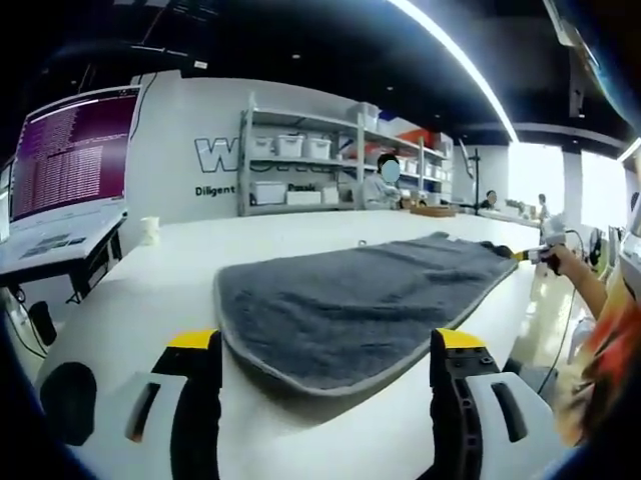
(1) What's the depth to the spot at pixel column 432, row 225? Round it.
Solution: 95 cm
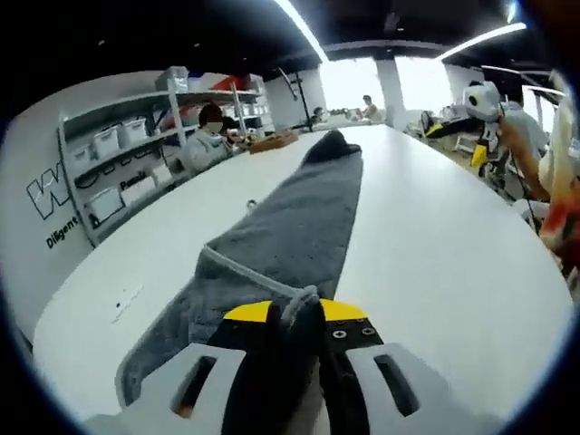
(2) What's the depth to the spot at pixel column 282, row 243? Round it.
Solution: 22 cm
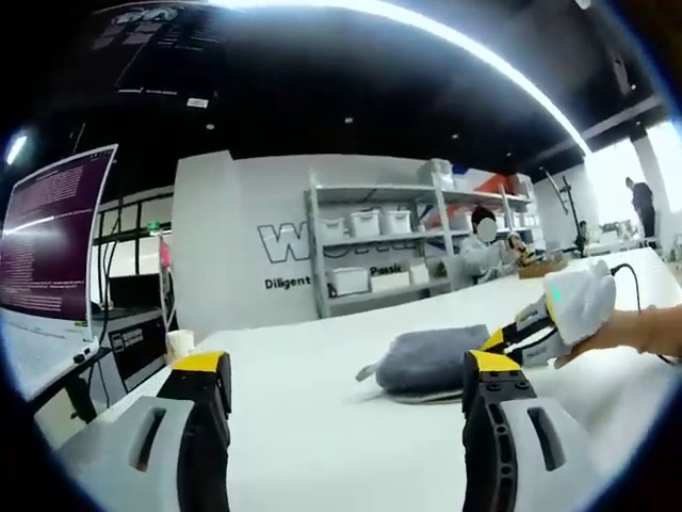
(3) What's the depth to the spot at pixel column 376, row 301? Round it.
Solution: 272 cm
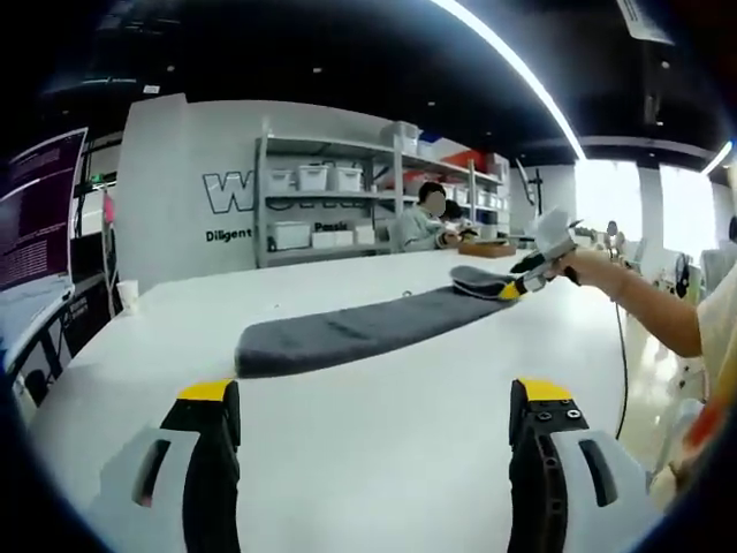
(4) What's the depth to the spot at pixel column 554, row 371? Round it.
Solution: 23 cm
